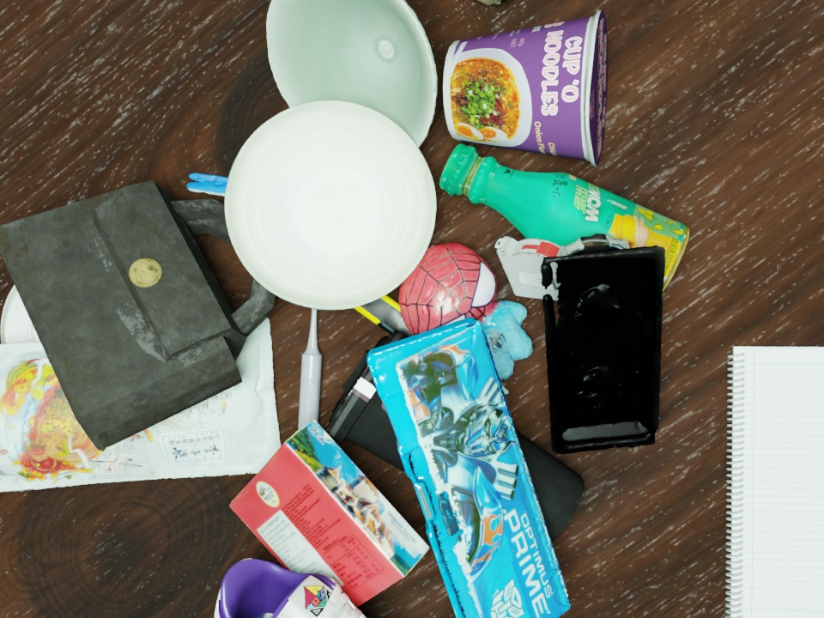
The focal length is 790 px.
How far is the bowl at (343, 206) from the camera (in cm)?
68.7
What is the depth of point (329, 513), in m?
0.654
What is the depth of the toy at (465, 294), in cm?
68.3
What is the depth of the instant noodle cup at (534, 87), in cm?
64.8
